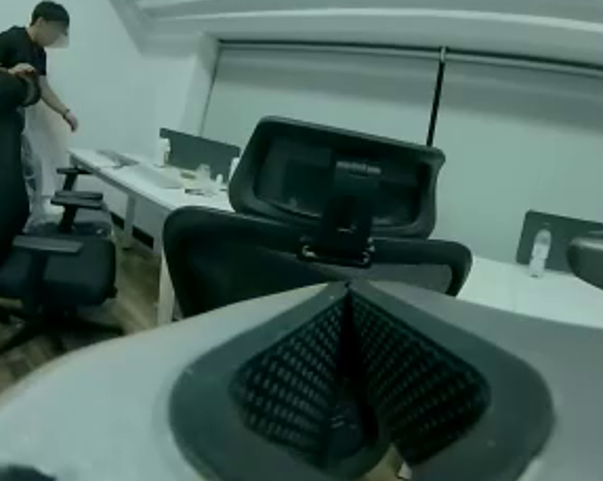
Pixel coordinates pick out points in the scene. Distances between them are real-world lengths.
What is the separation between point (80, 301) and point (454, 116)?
1847 mm

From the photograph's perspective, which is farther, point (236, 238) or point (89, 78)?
point (89, 78)

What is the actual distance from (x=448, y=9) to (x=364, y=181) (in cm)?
145.1

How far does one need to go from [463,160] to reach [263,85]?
1345mm

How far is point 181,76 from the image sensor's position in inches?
79.29

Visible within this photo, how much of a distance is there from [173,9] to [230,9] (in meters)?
0.57

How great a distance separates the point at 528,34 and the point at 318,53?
1202 mm

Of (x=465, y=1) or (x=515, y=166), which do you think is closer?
(x=465, y=1)

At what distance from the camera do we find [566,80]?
1.10 metres

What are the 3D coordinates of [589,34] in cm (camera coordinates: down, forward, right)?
(-81.9, 87.2, 130.4)

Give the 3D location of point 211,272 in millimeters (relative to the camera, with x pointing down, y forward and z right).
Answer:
(51, 496, -136)

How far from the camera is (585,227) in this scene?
100.8cm

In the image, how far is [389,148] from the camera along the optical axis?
1.219 ft

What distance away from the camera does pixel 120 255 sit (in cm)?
223.0

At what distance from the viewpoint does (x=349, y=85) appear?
164.2 cm

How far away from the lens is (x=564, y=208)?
1.25m

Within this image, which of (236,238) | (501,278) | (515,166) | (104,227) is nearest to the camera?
(236,238)

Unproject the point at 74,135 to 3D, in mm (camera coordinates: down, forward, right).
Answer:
(-660, 2025, -1702)

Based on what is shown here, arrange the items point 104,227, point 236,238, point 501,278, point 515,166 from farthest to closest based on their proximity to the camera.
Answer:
point 104,227 > point 515,166 > point 501,278 > point 236,238

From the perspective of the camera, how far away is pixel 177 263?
1.646ft

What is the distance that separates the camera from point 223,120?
211.3 cm

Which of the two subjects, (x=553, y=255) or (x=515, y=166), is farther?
(x=515, y=166)

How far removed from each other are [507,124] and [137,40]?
277.6 centimetres
